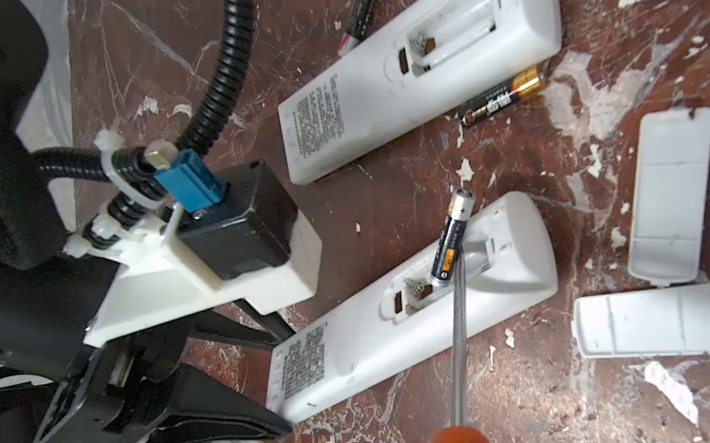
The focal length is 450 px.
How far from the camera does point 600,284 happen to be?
0.173 metres

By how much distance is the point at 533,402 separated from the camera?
7.66 inches

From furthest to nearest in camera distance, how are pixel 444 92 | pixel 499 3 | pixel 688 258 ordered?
pixel 444 92 → pixel 499 3 → pixel 688 258

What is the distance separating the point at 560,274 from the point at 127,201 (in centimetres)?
16.9

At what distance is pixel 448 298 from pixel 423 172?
8.7 centimetres

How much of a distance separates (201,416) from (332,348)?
6.4 centimetres

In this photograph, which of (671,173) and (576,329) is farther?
(576,329)

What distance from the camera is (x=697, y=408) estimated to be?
0.143 meters

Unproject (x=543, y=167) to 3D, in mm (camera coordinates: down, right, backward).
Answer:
(-23, 85, -195)

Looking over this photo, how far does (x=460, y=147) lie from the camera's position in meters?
0.230

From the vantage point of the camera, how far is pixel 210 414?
0.214m

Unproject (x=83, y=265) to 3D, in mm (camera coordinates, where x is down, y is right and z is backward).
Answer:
(20, -109, -214)

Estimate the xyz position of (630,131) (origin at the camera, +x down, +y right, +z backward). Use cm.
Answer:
(-3.4, 11.0, -16.8)

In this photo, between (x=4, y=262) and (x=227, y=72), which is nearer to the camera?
(x=227, y=72)

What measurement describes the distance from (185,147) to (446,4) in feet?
0.416

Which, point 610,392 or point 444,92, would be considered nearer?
point 610,392

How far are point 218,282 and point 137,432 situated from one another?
7.9 cm

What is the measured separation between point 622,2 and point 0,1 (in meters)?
0.215

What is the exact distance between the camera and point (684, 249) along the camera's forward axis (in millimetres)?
148

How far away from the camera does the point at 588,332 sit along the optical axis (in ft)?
0.573

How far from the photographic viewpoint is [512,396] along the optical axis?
7.96 inches

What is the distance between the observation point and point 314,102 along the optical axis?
11.19 inches

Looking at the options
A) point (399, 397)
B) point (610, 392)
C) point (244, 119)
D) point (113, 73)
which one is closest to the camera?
point (610, 392)
